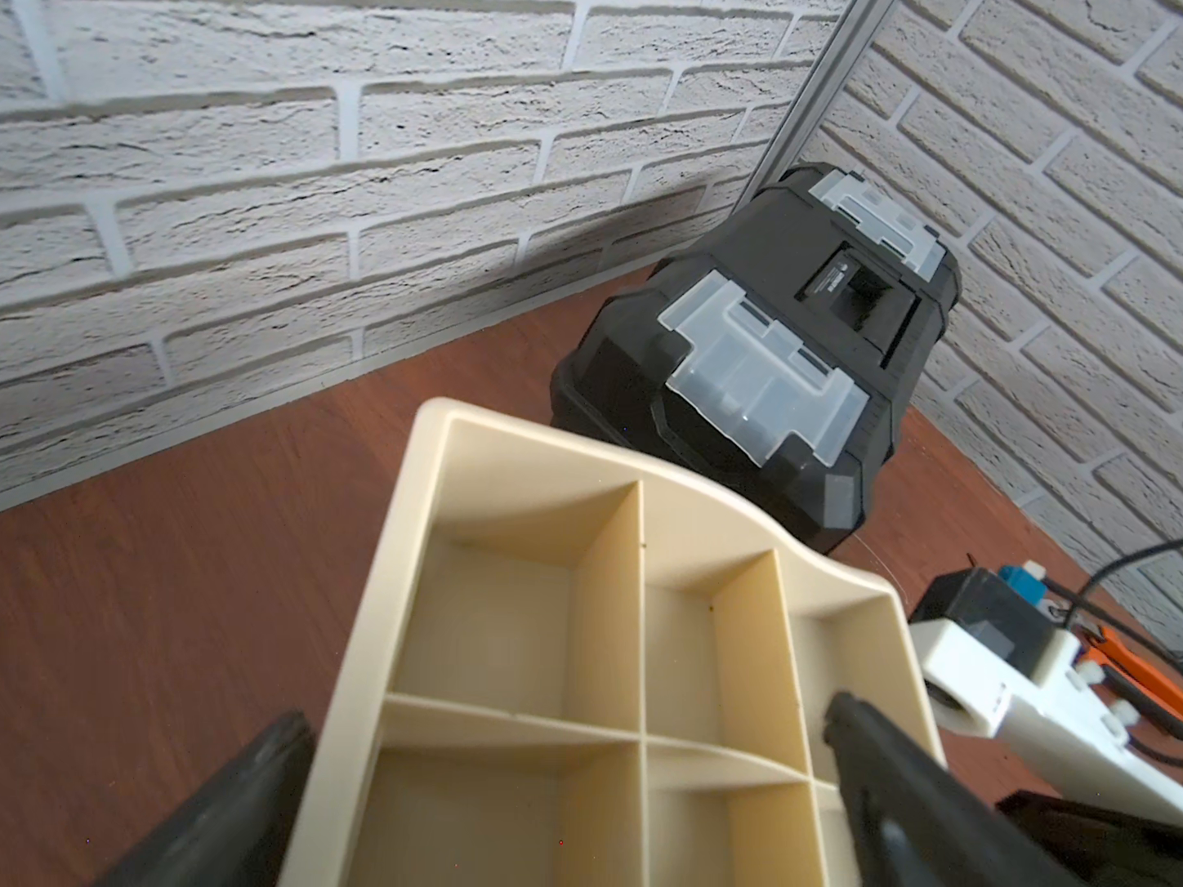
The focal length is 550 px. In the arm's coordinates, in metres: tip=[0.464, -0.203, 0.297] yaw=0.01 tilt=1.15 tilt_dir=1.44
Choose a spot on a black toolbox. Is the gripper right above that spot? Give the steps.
Black toolbox: at (747, 367)
Going straight down, the gripper lands at: (428, 828)
Gap right in the image: about 0.139 m
Gap up in the image: about 0.206 m
Image right, in the arm's axes = (cos(yaw), sin(yaw)) = (cos(0.01), sin(0.01)) = (1.000, 0.010)
Image up, in the arm's axes = (-sin(yaw), cos(yaw)) = (-0.010, 1.000)
Move = gap right * image right + gap up * image up = 0.139 * (1.000, 0.010) + 0.206 * (-0.010, 1.000) = (0.137, 0.207) m
Target = tip + move = (0.464, -0.203) + (0.137, 0.207) = (0.601, 0.004) m
Length of the move = sqrt(0.137^2 + 0.207^2) = 0.248 m
Lined up (within 0.02 m)? 0.248 >= 0.02, so no
